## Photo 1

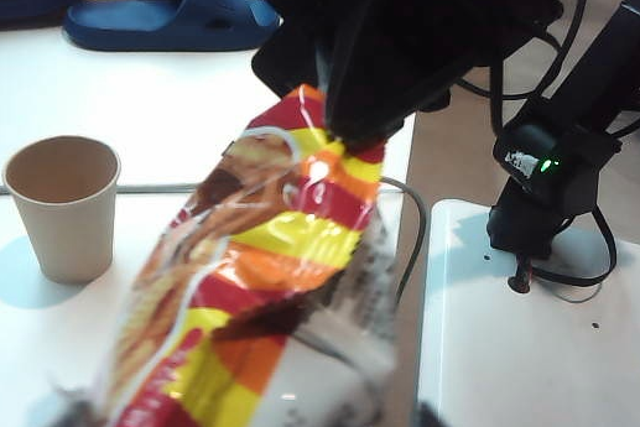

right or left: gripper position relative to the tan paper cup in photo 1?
right

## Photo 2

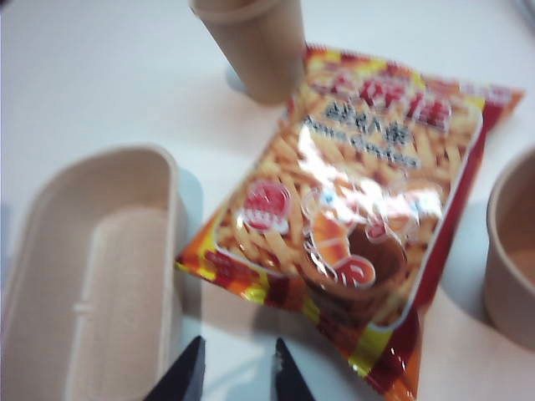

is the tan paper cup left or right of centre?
right

